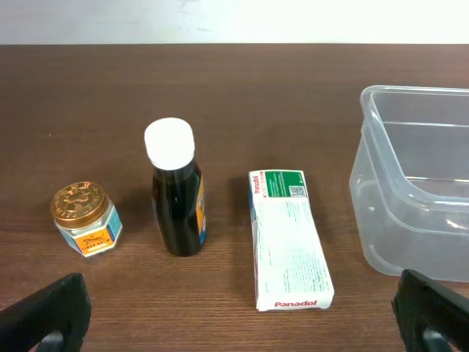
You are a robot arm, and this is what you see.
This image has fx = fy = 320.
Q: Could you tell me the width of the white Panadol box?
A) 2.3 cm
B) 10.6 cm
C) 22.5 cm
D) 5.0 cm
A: D
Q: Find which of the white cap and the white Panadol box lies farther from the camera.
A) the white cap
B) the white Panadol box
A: B
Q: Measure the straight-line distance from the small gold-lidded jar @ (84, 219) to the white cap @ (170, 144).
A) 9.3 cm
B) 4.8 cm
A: A
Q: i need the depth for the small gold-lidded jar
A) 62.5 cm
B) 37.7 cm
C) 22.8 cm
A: C
